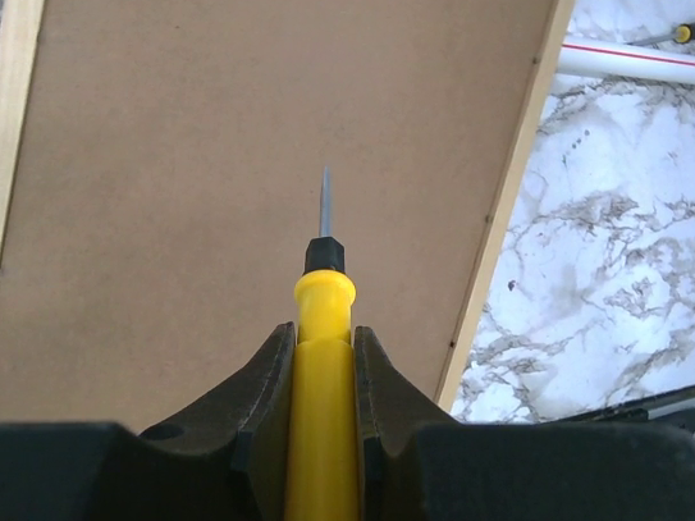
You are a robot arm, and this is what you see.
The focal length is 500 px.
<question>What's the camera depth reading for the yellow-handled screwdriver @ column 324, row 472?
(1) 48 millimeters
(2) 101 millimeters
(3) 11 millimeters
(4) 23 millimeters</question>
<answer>(2)</answer>
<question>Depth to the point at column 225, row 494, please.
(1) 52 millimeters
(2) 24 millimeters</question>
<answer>(1)</answer>
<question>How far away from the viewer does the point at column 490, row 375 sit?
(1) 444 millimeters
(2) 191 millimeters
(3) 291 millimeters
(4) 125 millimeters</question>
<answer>(1)</answer>
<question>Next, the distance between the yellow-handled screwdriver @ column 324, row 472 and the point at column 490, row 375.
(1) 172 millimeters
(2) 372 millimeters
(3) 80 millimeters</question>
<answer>(2)</answer>
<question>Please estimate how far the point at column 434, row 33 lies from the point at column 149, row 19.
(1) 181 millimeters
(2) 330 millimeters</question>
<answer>(1)</answer>
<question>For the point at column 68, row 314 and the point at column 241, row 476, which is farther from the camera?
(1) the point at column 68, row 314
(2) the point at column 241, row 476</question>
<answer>(1)</answer>
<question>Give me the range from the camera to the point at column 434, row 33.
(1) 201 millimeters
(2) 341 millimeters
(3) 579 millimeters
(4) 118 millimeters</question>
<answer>(2)</answer>
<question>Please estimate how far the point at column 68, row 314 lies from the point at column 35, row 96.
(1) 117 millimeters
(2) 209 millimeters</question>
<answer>(1)</answer>
